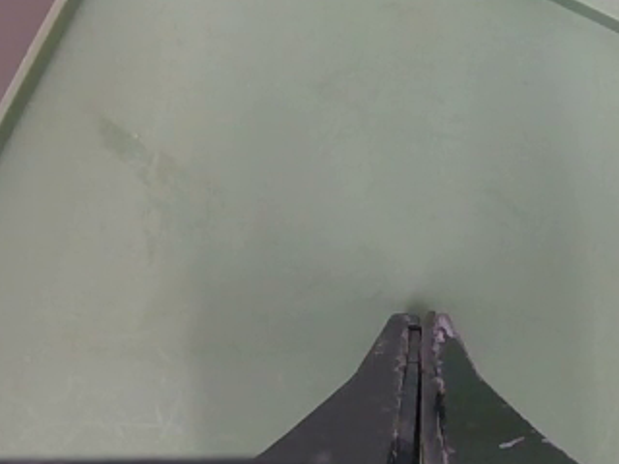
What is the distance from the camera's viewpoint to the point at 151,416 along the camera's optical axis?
15.8cm

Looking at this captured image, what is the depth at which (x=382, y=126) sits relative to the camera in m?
0.154

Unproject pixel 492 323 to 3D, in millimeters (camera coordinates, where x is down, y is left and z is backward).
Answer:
(18, -36, -147)

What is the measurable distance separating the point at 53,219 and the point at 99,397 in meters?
0.038

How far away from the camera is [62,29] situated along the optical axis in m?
0.170

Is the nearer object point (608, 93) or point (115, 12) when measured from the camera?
point (608, 93)

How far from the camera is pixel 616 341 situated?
0.469 feet

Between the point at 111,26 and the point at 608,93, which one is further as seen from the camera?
the point at 111,26

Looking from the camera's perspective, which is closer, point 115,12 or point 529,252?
point 529,252

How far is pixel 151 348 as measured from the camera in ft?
0.525

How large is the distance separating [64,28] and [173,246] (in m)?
0.054

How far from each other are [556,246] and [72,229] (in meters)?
0.100

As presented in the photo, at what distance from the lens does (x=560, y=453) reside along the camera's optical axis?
0.271ft

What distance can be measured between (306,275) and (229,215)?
2.0 centimetres

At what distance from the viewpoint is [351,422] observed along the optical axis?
0.093 metres

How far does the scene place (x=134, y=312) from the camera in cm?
16.1

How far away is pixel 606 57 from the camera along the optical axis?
14.7 centimetres

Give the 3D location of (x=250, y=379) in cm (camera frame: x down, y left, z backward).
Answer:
(3.0, 1.1, -15.4)

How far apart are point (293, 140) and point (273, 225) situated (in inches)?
0.70

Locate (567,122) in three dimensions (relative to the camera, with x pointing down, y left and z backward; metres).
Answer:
(-0.022, -0.052, -0.148)

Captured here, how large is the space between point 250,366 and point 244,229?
1.09 inches
